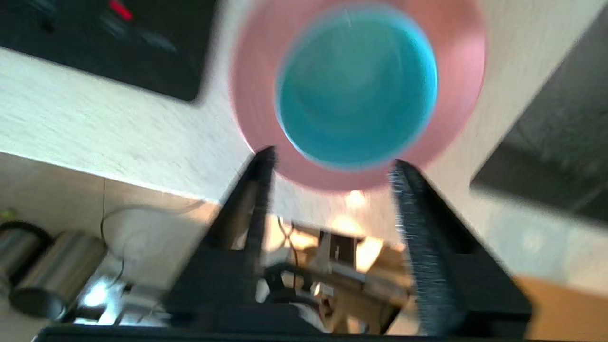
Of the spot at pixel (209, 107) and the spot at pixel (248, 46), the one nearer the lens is the spot at pixel (248, 46).
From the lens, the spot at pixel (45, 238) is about 129.4 centimeters away.
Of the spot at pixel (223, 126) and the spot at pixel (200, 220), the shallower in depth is the spot at pixel (223, 126).
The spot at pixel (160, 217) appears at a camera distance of 132.9 centimeters.
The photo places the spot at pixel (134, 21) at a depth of 23.7 centimeters.
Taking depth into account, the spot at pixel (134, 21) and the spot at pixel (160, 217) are 123.6 centimeters apart.
